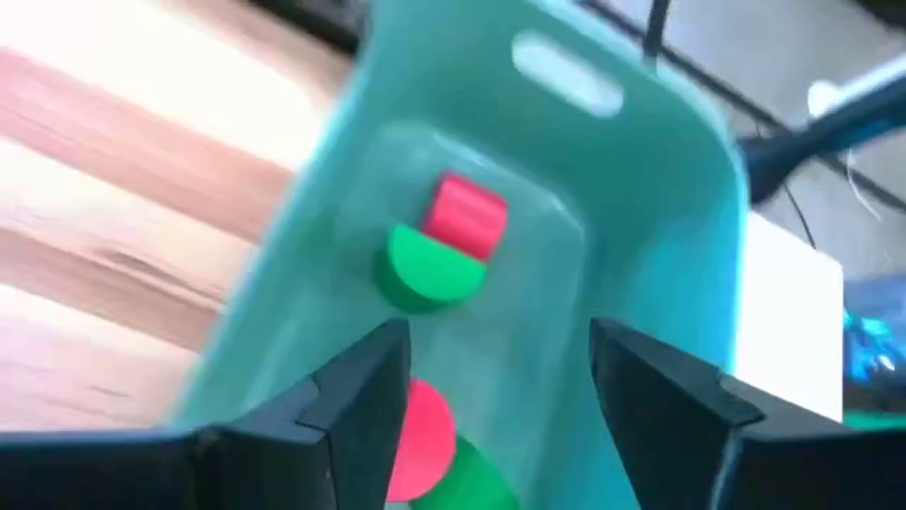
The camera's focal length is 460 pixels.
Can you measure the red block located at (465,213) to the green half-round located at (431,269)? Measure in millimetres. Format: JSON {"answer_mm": 30}
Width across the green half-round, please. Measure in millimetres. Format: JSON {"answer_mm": 38}
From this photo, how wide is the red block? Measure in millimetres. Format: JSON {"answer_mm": 33}
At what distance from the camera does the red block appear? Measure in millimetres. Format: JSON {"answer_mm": 189}
